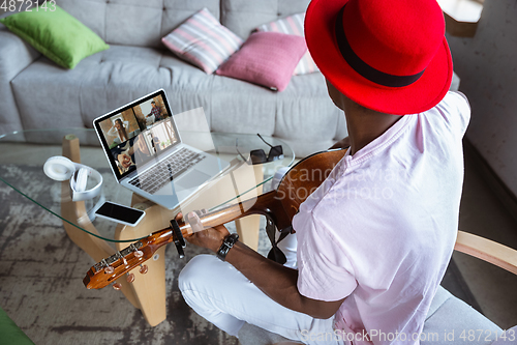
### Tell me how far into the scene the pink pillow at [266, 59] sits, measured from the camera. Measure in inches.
74.7 inches from the camera.

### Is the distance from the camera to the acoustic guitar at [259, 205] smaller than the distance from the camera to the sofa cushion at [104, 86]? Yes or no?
Yes.

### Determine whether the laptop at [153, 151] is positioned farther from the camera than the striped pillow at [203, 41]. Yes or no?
No.

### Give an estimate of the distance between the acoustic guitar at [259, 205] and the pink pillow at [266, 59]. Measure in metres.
About 0.849 metres apart.

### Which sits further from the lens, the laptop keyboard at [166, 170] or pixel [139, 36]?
Pixel [139, 36] lies farther out.

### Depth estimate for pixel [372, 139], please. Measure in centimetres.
The depth is 91.6 centimetres.

